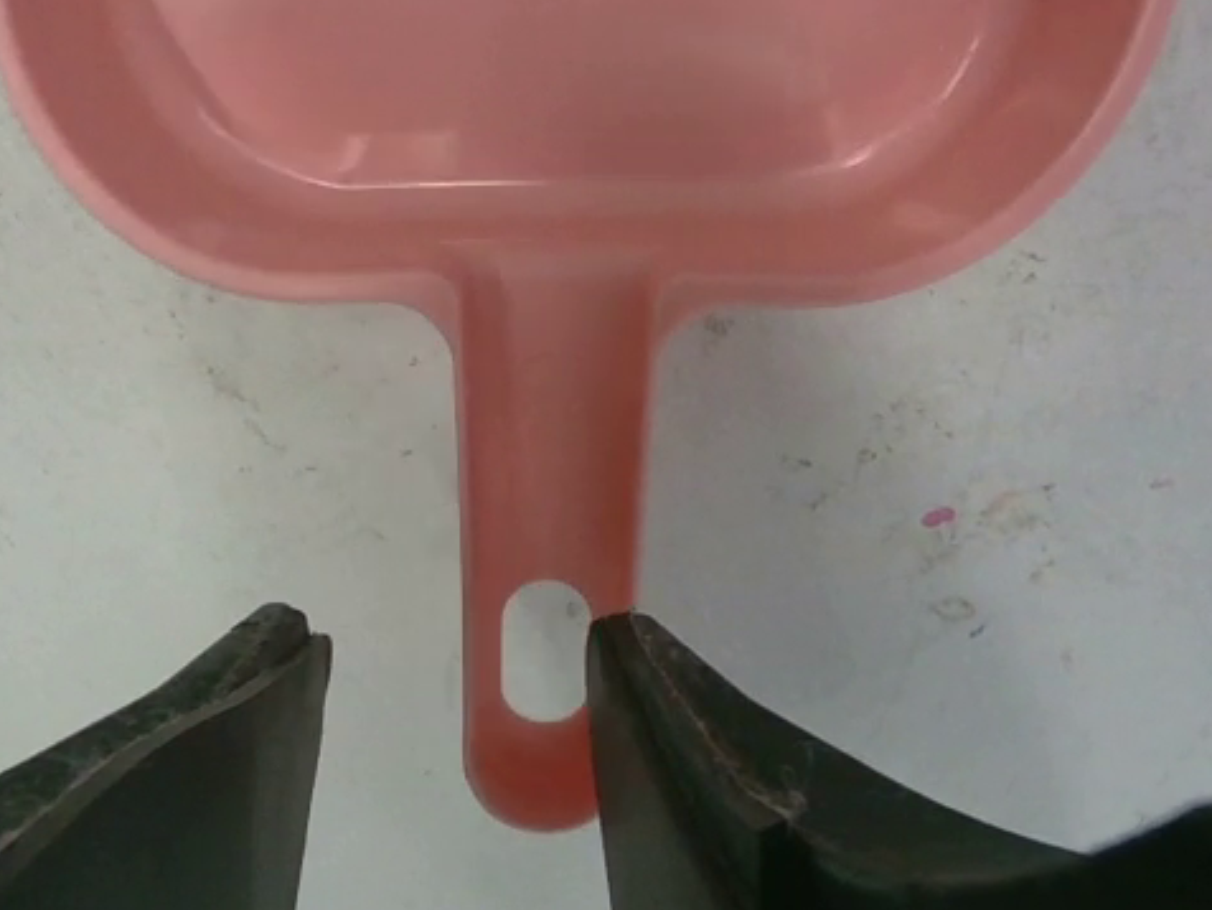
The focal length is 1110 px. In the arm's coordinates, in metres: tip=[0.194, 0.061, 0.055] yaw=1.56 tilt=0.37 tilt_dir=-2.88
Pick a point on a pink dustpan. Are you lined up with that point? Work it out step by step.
Pink dustpan: at (550, 115)
Spot straight below the gripper: (460, 579)
Offset right in the image ≈ 0.009 m
Offset up in the image ≈ 0.059 m
Image right, in the arm's axes = (cos(yaw), sin(yaw)) = (cos(1.56), sin(1.56)) = (0.011, 1.000)
Image up, in the arm's axes = (-sin(yaw), cos(yaw)) = (-1.000, 0.011)
Move = offset right * image right + offset up * image up = 0.009 * (0.011, 1.000) + 0.059 * (-1.000, 0.011) = (-0.059, 0.010) m
New position = tip + move = (0.194, 0.061) + (-0.059, 0.010) = (0.135, 0.071) m
Length of the move = sqrt((-0.059)^2 + 0.010^2) = 0.060 m
Lined up (within 0.02 m)? 0.060 >= 0.02, so no
